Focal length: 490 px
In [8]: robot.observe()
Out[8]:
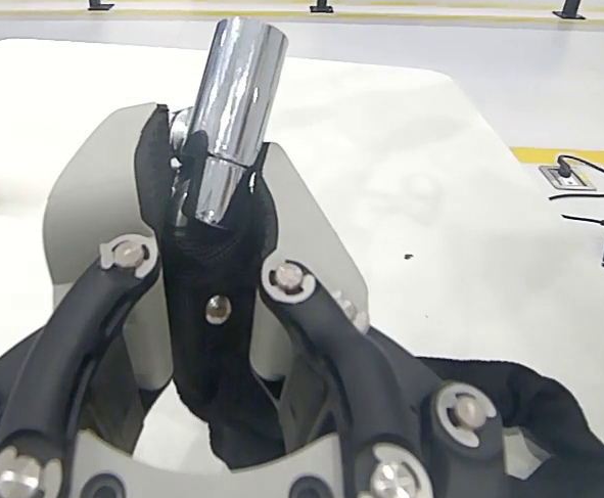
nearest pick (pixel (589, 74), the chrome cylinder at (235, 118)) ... The chrome cylinder at (235, 118).
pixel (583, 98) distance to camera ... 2103 mm.
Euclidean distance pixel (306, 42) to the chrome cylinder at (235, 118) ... 2606 mm.
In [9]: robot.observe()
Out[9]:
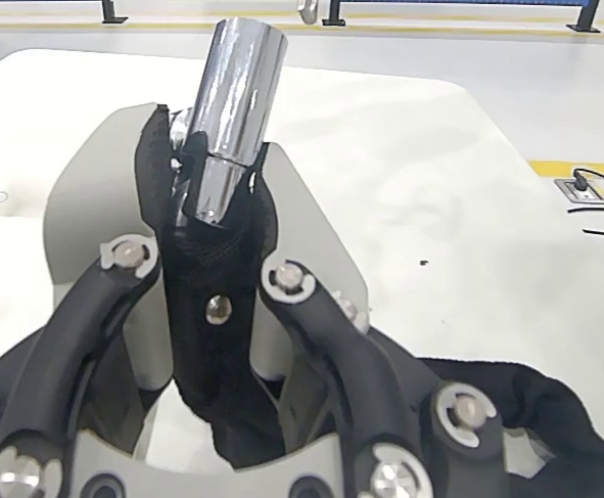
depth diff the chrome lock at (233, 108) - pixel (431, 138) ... -385 mm.
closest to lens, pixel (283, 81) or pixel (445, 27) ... Pixel (283, 81).
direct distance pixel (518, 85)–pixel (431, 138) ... 2088 mm.
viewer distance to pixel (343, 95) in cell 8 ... 533 mm.
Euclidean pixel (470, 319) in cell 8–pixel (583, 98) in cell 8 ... 2178 mm.
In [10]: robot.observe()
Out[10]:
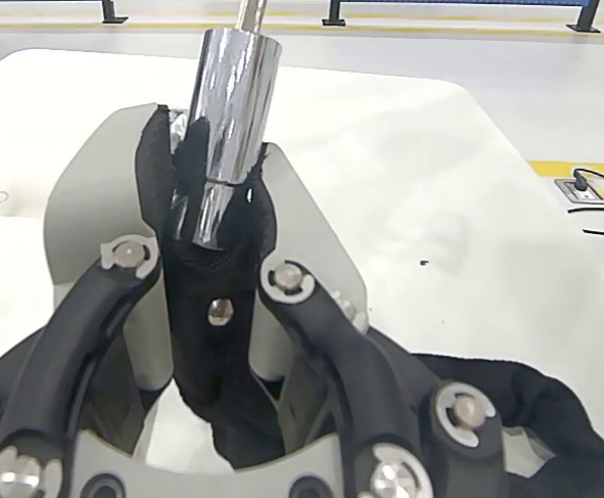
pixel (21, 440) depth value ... 65 mm.
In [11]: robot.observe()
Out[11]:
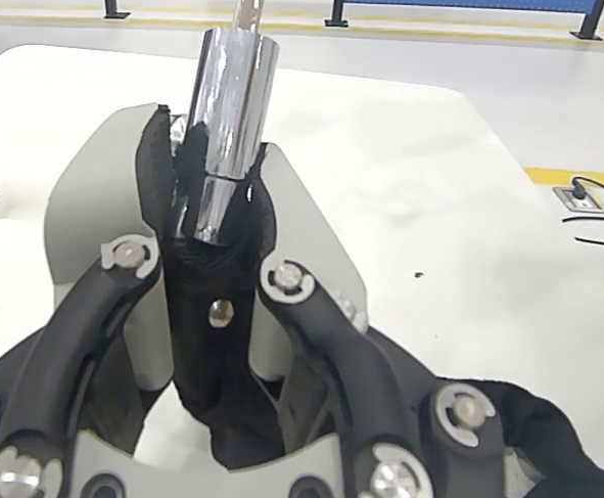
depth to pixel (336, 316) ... 89 mm.
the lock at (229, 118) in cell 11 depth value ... 125 mm.
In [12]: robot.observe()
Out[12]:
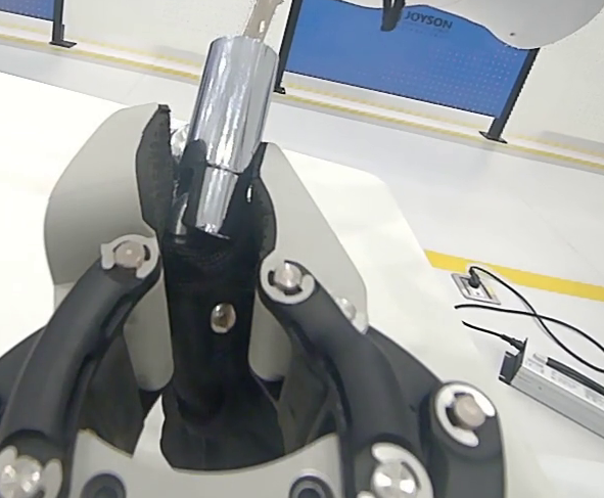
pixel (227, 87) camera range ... 118 mm.
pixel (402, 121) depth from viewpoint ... 3226 mm.
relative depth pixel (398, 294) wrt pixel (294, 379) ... 360 mm.
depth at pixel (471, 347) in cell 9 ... 298 mm.
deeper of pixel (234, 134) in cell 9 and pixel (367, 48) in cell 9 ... Pixel (367, 48) in cell 9.
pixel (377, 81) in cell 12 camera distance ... 3099 mm.
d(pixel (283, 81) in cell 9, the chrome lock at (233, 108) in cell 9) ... 498 mm.
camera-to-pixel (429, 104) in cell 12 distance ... 3230 mm.
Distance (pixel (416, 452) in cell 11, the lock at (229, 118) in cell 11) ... 86 mm.
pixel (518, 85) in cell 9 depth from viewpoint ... 2297 mm.
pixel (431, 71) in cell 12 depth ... 3092 mm.
